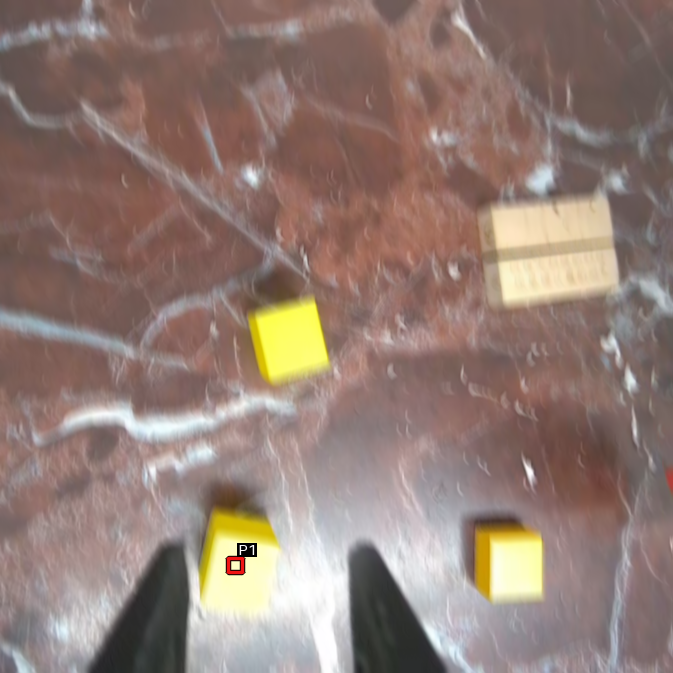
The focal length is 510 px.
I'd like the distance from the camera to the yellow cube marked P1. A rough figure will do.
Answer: about 0.23 m
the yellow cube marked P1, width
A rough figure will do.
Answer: about 0.03 m
